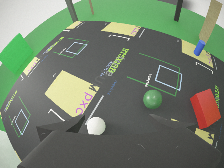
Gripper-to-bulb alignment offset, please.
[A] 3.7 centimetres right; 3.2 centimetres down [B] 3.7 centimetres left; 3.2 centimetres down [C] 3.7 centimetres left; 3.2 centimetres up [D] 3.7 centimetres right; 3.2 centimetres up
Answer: B
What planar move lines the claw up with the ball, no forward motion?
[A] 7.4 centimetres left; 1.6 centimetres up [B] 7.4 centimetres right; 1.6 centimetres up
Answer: B
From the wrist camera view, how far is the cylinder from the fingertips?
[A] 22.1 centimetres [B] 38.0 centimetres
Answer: B
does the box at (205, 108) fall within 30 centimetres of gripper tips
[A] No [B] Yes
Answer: B
